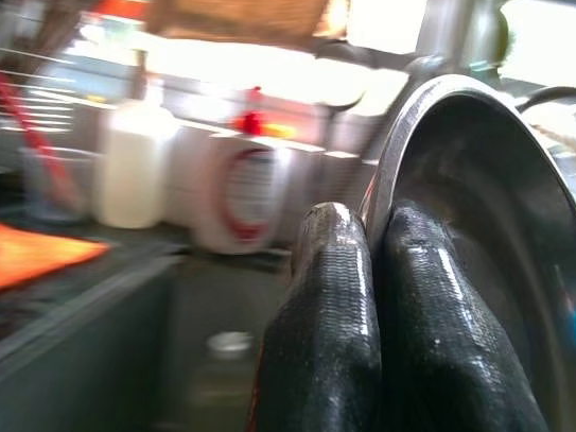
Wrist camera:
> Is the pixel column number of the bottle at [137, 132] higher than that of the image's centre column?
no
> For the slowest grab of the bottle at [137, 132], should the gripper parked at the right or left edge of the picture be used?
right
